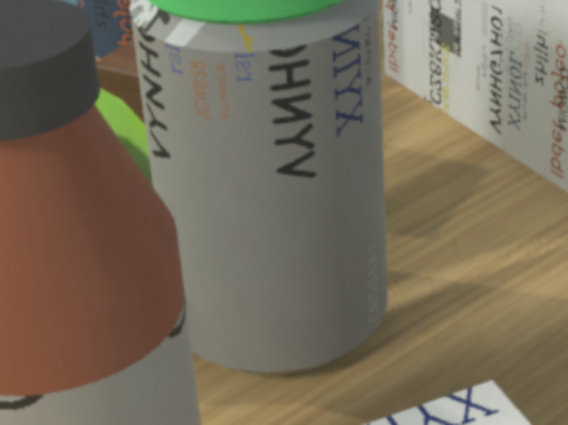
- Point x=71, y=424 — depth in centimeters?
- Point x=71, y=424 is at a depth of 23.8 cm.
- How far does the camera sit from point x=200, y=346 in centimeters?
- The camera depth at point x=200, y=346 is 36.5 cm.
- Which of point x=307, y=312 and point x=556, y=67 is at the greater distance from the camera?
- Depth comparison of point x=307, y=312 and point x=556, y=67: the farther is point x=556, y=67.
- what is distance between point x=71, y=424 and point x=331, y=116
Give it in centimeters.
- Between point x=71, y=424 and point x=331, y=116, the distance is 11.6 cm.
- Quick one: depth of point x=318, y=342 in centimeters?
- Seen from the camera, point x=318, y=342 lies at a depth of 35.7 cm.
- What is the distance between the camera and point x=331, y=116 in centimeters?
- Along the camera's viewing axis, point x=331, y=116 is 32.3 cm out.
